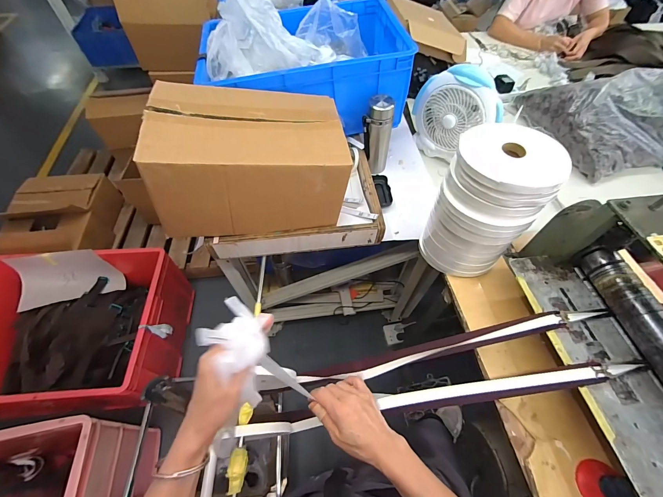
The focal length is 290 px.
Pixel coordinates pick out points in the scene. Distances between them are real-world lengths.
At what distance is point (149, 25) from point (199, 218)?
1.18 meters

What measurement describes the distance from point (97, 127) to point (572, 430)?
6.943 ft

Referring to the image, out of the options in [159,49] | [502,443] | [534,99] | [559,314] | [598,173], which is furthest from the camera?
[159,49]

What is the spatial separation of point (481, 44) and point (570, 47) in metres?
0.38

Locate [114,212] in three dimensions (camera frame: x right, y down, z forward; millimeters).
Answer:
(-1172, -195, 1589)

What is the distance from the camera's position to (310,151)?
55.0 centimetres

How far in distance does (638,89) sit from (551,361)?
1.06 m

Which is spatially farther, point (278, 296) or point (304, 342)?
point (304, 342)

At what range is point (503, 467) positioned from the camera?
0.56 metres

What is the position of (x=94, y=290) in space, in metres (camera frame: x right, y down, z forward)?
(-1.013, 0.180, 1.258)

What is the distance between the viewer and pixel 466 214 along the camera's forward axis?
51.0cm

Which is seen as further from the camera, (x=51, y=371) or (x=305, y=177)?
(x=51, y=371)

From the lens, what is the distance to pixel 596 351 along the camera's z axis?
478 mm

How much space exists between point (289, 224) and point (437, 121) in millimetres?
577

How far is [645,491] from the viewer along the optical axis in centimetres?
37.8

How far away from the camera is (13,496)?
26.89 inches

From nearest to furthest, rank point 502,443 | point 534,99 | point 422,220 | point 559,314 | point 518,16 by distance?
point 559,314
point 502,443
point 422,220
point 534,99
point 518,16

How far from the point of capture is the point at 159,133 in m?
0.49

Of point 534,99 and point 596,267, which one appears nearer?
point 596,267

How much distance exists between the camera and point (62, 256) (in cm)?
121.8

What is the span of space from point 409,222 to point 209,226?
47.0 cm

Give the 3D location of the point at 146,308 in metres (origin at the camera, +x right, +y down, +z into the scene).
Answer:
(-0.678, 0.220, 1.078)

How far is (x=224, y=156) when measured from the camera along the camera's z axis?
0.50 m
